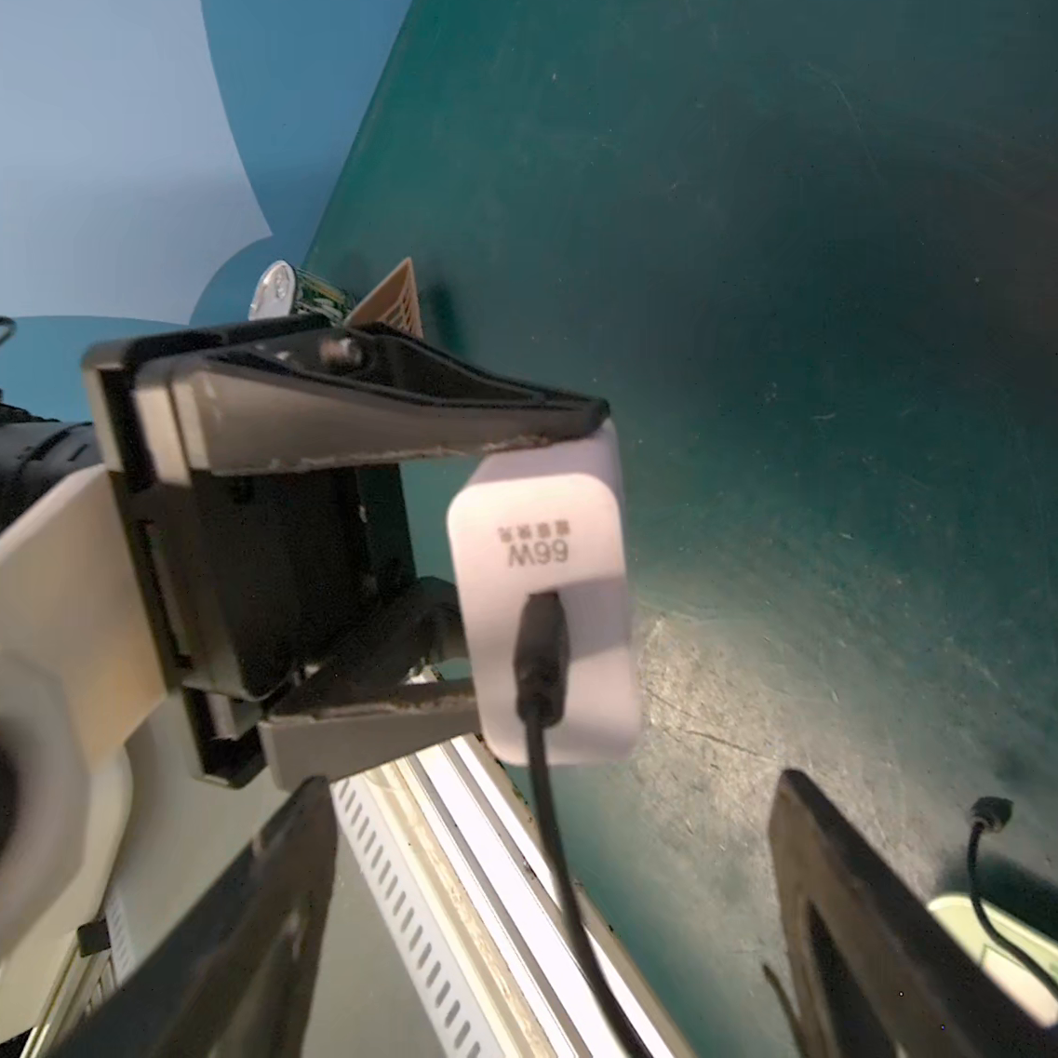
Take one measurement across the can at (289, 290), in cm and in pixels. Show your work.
Physical span: about 8.4 cm
Edges: (256, 289), (348, 294)
Span in the image = sqrt((348 - 256)^2 + (294 - 289)^2) = 92 px
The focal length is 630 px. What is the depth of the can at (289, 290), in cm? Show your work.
Distance from the camera = focal length * physical span / span in the image = 630 * 8.4 / 92 = 57.5 cm
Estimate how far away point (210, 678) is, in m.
0.144
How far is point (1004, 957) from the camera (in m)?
0.204
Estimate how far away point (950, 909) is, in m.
0.217
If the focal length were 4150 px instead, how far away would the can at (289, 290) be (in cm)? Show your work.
Distance from the camera = focal length * physical span / span in the image = 4150 * 8.4 / 92 = 378.9 cm
